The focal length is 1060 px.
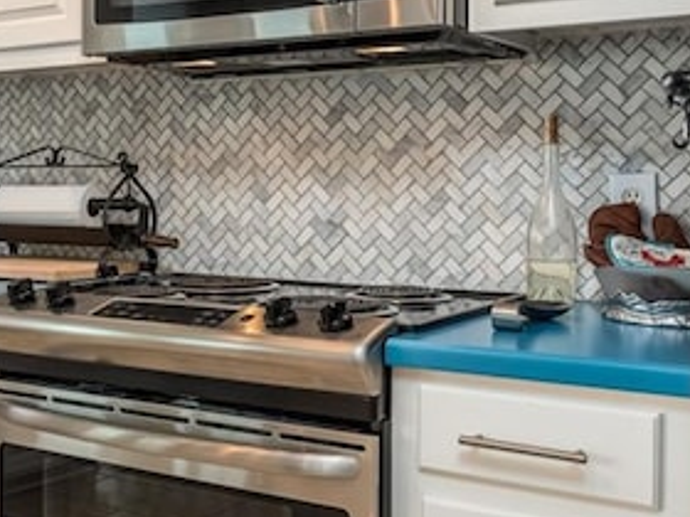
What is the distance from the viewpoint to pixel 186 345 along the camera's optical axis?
65.8 inches

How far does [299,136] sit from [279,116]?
0.22 feet

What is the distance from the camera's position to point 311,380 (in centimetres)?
158

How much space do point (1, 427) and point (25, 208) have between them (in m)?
0.66

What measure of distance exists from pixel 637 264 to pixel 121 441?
2.93 ft

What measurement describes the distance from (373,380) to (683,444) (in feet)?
1.34

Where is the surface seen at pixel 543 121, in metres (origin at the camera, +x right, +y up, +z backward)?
(0.38, 0.27, -2.11)

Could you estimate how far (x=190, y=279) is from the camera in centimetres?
230

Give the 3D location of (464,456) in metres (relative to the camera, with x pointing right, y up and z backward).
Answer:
(0.16, -0.28, -1.57)

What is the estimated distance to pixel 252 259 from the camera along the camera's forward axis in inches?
94.6

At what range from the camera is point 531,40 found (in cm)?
205

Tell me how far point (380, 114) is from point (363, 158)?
100 mm

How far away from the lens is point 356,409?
1.59 meters

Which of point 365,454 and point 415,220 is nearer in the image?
point 365,454

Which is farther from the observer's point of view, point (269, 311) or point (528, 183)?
point (528, 183)

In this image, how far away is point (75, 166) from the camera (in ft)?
8.63

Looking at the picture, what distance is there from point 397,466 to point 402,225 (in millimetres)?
726

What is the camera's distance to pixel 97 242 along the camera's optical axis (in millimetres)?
2403

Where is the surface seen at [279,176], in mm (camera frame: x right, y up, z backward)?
(-147, 185, -2365)

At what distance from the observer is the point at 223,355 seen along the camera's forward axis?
5.38ft

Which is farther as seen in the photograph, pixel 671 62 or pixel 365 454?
pixel 671 62
